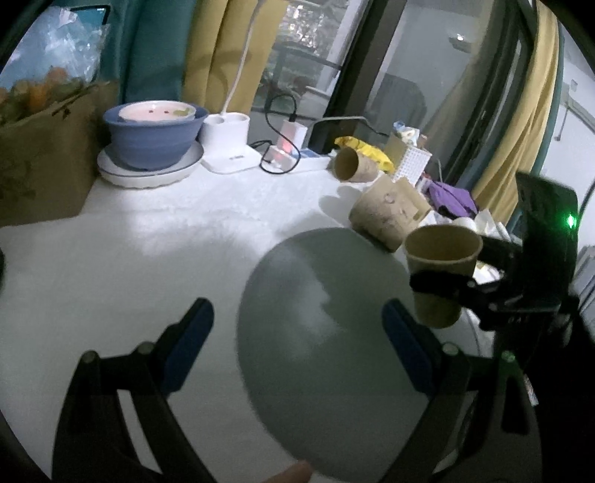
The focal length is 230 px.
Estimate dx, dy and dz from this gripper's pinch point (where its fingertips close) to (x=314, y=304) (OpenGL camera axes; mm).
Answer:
(17, -25, -76)

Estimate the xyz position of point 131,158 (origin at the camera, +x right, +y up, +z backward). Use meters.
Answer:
(-0.219, 0.109, -0.231)

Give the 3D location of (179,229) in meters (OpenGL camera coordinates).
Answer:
(-0.126, 0.013, -0.225)

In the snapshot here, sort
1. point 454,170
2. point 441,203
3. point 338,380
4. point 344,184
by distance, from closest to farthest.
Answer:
point 338,380 < point 344,184 < point 441,203 < point 454,170

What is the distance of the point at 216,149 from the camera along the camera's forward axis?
34.4cm

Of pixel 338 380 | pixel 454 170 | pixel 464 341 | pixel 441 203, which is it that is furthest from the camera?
pixel 454 170

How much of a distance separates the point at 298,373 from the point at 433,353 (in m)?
0.115

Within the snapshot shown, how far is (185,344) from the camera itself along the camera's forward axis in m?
0.078

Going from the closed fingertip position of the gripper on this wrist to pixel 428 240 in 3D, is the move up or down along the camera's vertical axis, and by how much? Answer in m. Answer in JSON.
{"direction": "up", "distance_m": 0.034}

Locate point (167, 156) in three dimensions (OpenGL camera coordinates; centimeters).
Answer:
(-17.4, 11.4, -25.8)

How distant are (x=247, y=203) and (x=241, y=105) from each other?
0.672 ft

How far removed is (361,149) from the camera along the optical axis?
46.5cm

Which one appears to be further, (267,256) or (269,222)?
(269,222)

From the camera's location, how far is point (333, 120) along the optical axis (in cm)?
54.0

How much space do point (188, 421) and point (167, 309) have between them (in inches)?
3.56

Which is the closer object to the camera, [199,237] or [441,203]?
[199,237]

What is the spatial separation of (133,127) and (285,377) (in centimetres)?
30.1

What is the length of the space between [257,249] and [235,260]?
30mm

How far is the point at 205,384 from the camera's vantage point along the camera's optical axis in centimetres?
12.6

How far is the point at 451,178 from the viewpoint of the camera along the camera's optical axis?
99.7cm

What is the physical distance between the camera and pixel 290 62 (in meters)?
0.423

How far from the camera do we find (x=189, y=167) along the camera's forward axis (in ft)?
0.908

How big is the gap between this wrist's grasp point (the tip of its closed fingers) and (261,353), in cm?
6.3

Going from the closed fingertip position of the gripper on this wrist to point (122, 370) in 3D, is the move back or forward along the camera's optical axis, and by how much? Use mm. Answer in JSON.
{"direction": "back", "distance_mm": 77}

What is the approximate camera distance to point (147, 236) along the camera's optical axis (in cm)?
20.0

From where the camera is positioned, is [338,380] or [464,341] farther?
[464,341]

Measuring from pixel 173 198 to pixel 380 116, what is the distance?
2.186 feet
